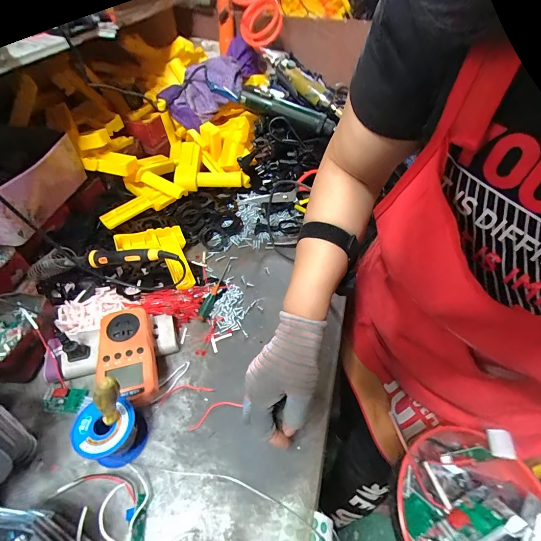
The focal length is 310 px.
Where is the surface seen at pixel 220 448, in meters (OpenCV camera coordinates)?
(-0.062, 0.220, 0.380)

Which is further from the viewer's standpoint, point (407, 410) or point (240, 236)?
point (240, 236)

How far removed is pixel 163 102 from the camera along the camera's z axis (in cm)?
67.0

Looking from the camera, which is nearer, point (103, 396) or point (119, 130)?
point (103, 396)

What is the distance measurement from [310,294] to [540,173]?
0.213 m

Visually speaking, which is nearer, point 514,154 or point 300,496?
point 514,154

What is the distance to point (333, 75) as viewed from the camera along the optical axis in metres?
0.894

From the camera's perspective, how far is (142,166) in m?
0.622

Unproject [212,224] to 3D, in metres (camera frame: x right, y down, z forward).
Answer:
(-0.116, -0.092, 0.614)

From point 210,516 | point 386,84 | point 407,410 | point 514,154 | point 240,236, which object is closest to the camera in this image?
point 514,154

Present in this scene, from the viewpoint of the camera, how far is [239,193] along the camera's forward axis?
70.0 cm

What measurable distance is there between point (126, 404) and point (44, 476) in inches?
4.87

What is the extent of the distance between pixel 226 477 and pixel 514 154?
16.08 inches

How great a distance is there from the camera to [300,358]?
1.024 feet

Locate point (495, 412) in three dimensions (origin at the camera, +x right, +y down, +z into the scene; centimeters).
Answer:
(26.4, 16.7, 36.1)

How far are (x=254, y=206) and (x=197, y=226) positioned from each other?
134 millimetres

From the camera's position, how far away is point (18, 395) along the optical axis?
0.409 m

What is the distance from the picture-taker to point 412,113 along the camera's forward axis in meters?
0.248

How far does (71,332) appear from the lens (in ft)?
1.465

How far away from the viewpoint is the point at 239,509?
0.340 metres

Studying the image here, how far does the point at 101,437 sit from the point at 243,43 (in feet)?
2.700

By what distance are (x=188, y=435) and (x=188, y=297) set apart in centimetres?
19.8

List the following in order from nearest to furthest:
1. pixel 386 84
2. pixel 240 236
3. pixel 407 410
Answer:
1. pixel 386 84
2. pixel 407 410
3. pixel 240 236
